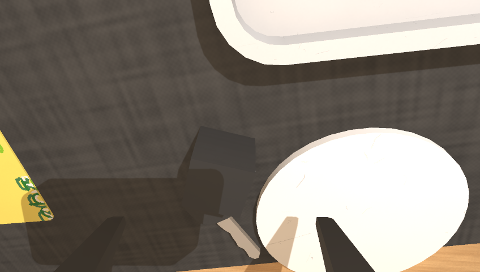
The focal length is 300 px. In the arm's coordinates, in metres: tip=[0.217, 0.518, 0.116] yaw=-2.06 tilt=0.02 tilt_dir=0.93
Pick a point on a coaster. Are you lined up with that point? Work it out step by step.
Coaster: at (367, 197)
Going straight down, the gripper lands at: (224, 179)
Gap right in the picture ≈ 0.064 m
Gap up in the picture ≈ -0.005 m
Picture right, in the arm's axes = (cos(yaw), sin(yaw)) = (cos(-2.06), sin(-2.06)) = (-0.470, -0.883)
Picture up, in the arm's axes = (-sin(yaw), cos(yaw)) = (0.883, -0.470)
Move = gap right × picture right + gap up × picture up = 0.064 × (-0.470, -0.883) + (-0.005) × (0.883, -0.470) = (-0.034, -0.054) m
Goal = tip + move = (0.217, 0.518) + (-0.034, -0.054) = (0.183, 0.464) m
Length of the move = √((-0.034)² + (-0.054)²) = 0.064 m
Lined up (within 0.02 m)? 0.064 ≥ 0.02, so no
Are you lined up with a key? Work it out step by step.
Key: at (228, 227)
Going straight down, the gripper lands at: (224, 179)
Gap right in the picture ≈ 0.001 m
Gap up in the picture ≈ -0.028 m
Picture right, in the arm's axes = (cos(yaw), sin(yaw)) = (cos(-2.06), sin(-2.06)) = (-0.470, -0.883)
Picture up, in the arm's axes = (-sin(yaw), cos(yaw)) = (0.883, -0.470)
Move = gap right × picture right + gap up × picture up = 0.001 × (-0.470, -0.883) + (-0.028) × (0.883, -0.470) = (-0.025, 0.012) m
Goal = tip + move = (0.217, 0.518) + (-0.025, 0.012) = (0.192, 0.530) m
Length of the move = √((-0.025)² + 0.012²) = 0.028 m
Lined up (within 0.02 m)? 0.028 ≥ 0.02, so no
